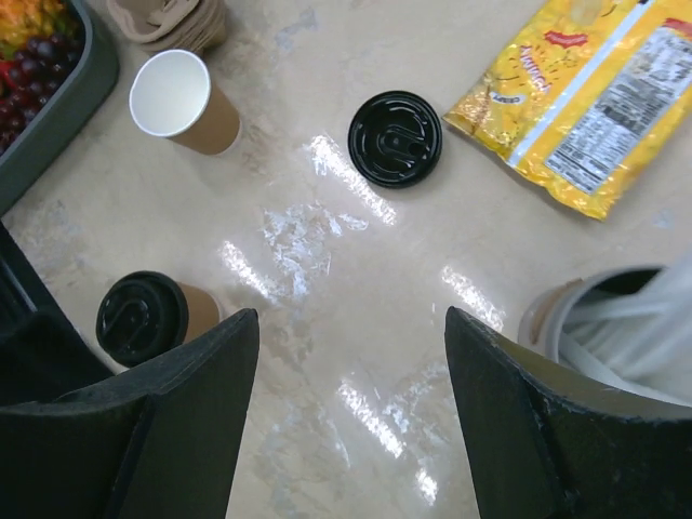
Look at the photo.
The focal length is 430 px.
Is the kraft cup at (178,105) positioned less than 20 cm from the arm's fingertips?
nope
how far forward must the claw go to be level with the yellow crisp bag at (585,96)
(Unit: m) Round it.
Approx. 0.27 m.
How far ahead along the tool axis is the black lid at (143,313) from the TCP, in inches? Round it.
Roughly 5 in ahead of the tips.
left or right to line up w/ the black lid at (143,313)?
Looks like left.
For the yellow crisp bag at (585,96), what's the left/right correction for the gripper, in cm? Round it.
I'd say 21 cm to the right.
